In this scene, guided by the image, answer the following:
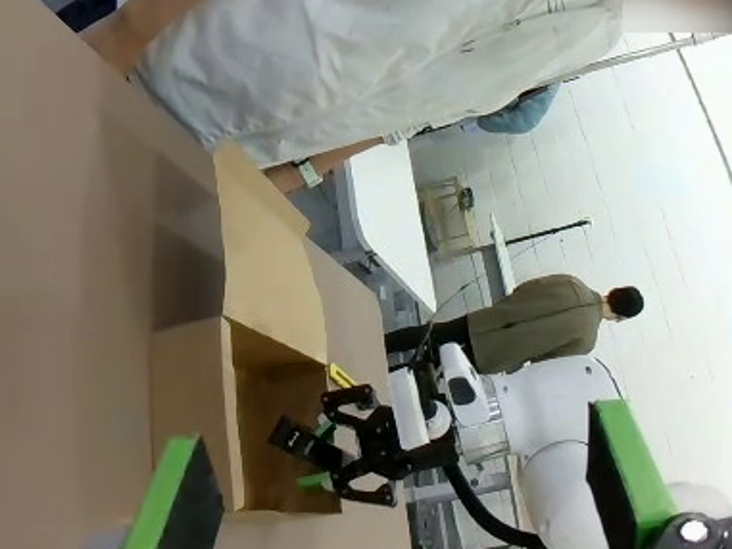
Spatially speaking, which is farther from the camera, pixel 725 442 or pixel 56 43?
pixel 725 442

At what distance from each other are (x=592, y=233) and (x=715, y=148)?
3.448ft

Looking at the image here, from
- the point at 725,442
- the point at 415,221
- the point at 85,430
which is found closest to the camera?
the point at 85,430

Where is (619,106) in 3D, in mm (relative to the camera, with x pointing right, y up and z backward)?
(1798, 1182, -4603)

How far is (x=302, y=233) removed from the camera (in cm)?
89.8

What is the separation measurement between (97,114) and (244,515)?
454 mm

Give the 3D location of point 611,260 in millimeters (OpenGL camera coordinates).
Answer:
(1606, 83, -4354)

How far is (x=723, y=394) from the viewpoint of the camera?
3847 millimetres

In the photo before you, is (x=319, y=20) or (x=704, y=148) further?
(x=704, y=148)

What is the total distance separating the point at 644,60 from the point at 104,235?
15.882ft

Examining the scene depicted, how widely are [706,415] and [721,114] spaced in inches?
80.99

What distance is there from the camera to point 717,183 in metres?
4.184

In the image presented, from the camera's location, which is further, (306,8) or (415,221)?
(415,221)

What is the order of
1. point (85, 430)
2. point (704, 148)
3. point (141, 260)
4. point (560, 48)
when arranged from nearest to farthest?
point (85, 430) → point (141, 260) → point (560, 48) → point (704, 148)

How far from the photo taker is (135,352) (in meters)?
0.630

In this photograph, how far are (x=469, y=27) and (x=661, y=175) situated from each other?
4.088 meters

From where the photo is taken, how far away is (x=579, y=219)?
453.2cm

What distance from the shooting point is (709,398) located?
152.73 inches

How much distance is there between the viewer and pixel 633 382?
409.5 cm

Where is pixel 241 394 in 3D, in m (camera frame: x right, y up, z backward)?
(-0.147, -0.142, -0.802)

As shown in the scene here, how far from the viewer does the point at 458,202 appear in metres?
4.302

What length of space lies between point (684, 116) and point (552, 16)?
4218 millimetres

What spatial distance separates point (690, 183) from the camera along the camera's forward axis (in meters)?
4.261
